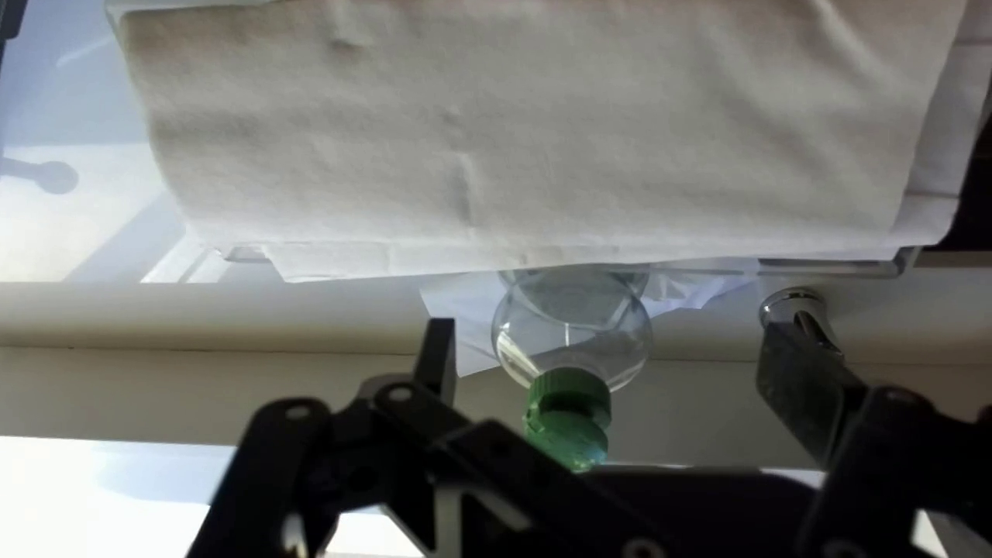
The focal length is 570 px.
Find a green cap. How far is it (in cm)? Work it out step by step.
Position in the image: (566, 419)
Endpoints: (525, 414), (608, 423)
Size in the image = sqrt((608 - 525)^2 + (423 - 414)^2) = 83 px
Real size: about 2.9 cm
Depth = focal length * real size / size in the image = 570 * 2.9 / 83 = 19.9 cm
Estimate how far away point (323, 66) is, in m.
0.169
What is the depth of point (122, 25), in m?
0.174
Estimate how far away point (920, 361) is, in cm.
45.6
